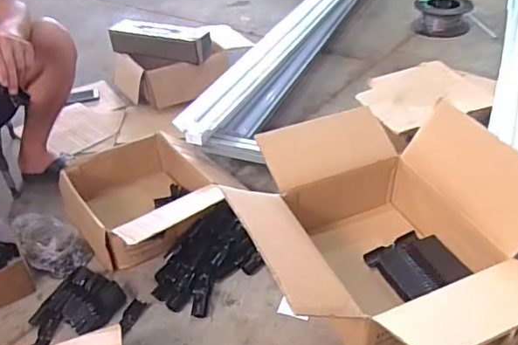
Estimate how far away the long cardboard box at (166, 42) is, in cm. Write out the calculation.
Endpoints: (108, 35), (211, 48)
Physical span ≈ 37.8 cm
Span in the image = √((211 - 108)² + (48 - 35)²) = 104 px
Focal length ≈ 510 px
Depth = focal length · physical span / span in the image = 510 · 37.8 / 104 = 185.4 cm
